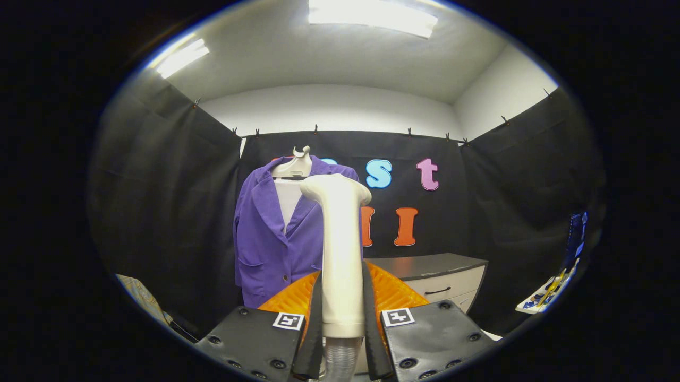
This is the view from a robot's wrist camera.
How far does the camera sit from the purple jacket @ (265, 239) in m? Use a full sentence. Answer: From the look of it, the purple jacket @ (265, 239) is 0.519 metres from the camera.
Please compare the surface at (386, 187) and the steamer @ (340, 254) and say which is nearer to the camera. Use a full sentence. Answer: Comparing how far the surface at (386, 187) and the steamer @ (340, 254) are from the camera, the nearer is the steamer @ (340, 254).
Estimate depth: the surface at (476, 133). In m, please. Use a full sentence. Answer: From the look of it, the surface at (476, 133) is 1.646 metres from the camera.
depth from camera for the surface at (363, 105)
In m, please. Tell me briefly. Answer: The depth of the surface at (363, 105) is 2.001 metres.
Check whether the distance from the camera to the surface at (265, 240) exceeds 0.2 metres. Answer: Yes
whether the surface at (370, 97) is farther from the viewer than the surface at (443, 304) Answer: Yes
